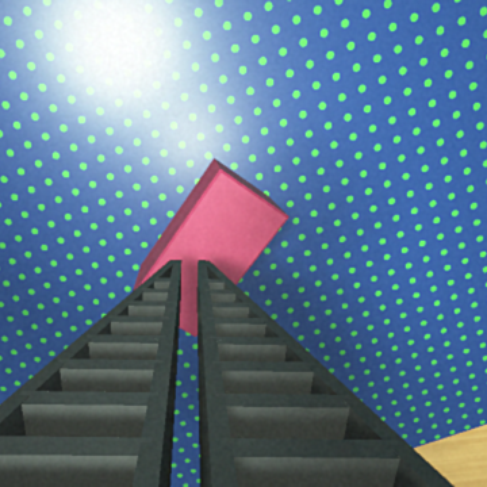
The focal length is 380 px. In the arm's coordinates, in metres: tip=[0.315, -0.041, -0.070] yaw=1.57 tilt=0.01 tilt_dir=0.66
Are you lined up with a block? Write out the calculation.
Block: pixel (214, 233)
Where the gripper would land: (189, 258)
Error right in the image ≈ 0.012 m
Error up in the image ≈ 0.012 m
Image right, in the arm's axes = (cos(yaw), sin(yaw)) = (cos(1.57), sin(1.57)) = (0.001, 1.000)
Image up, in the arm's axes = (-sin(yaw), cos(yaw)) = (-1.000, 0.001)
Move = error right * image right + error up * image up = 0.012 * (0.001, 1.000) + 0.012 * (-1.000, 0.001) = (-0.012, 0.012) m
Goal = tip + move = (0.315, -0.041) + (-0.012, 0.012) = (0.303, -0.029) m
Length of the move = sqrt((-0.012)^2 + 0.012^2) = 0.017 m
Lined up (within 0.02 m)? 0.017 < 0.02, so yes
